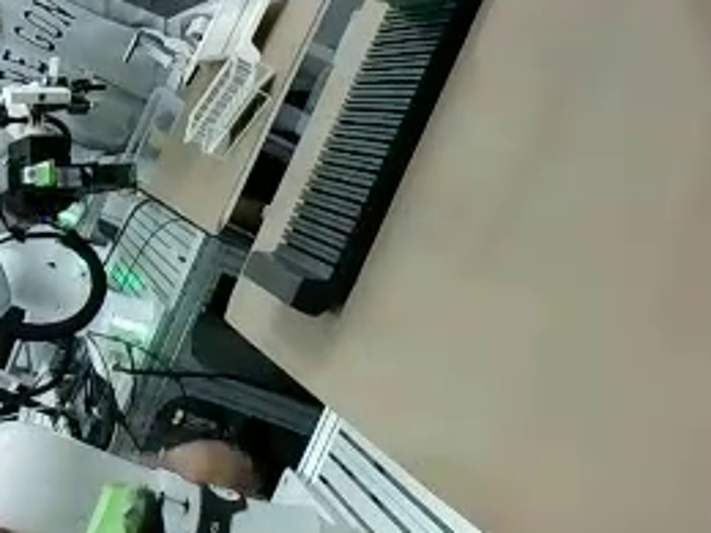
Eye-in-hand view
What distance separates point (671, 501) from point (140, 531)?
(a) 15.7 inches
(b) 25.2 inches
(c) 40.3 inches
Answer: (a)
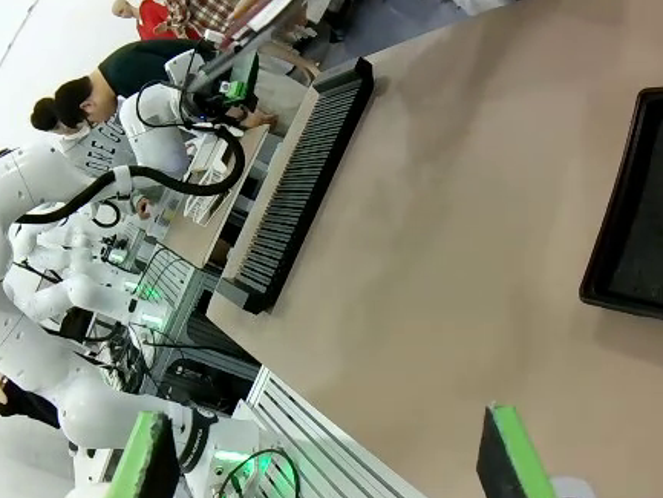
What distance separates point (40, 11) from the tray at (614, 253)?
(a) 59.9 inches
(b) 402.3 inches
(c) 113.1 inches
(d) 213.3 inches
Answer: (d)
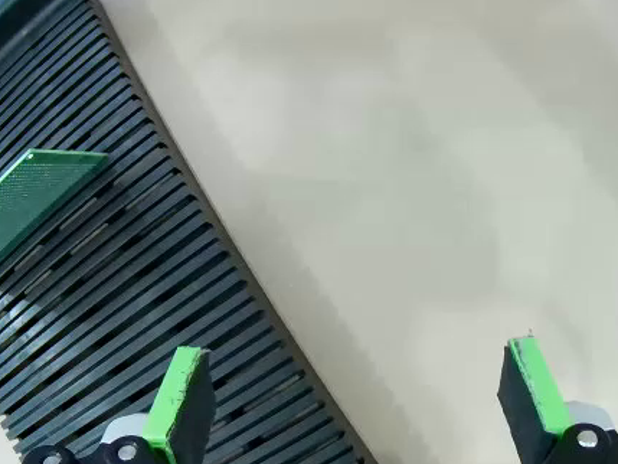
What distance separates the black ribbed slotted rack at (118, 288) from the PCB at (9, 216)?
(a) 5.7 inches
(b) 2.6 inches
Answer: (b)
